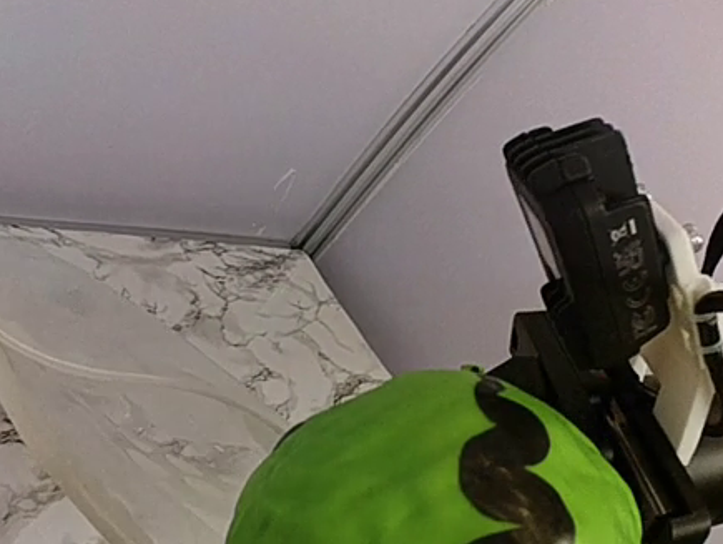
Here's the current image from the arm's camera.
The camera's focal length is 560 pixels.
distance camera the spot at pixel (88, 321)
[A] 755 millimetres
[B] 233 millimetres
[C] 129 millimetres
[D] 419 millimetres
[D] 419 millimetres
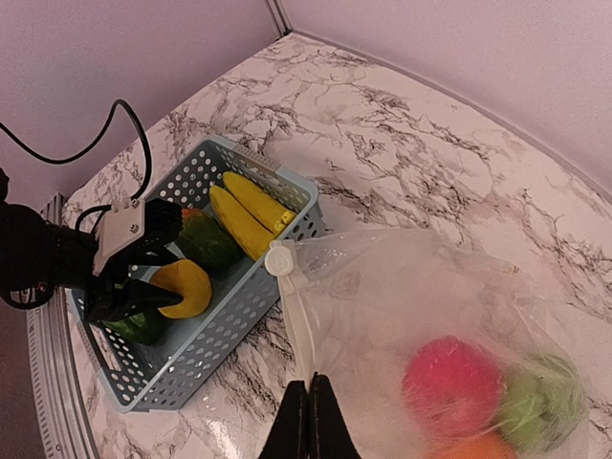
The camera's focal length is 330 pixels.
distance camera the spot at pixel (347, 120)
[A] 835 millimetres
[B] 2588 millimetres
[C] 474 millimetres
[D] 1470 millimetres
[C] 474 millimetres
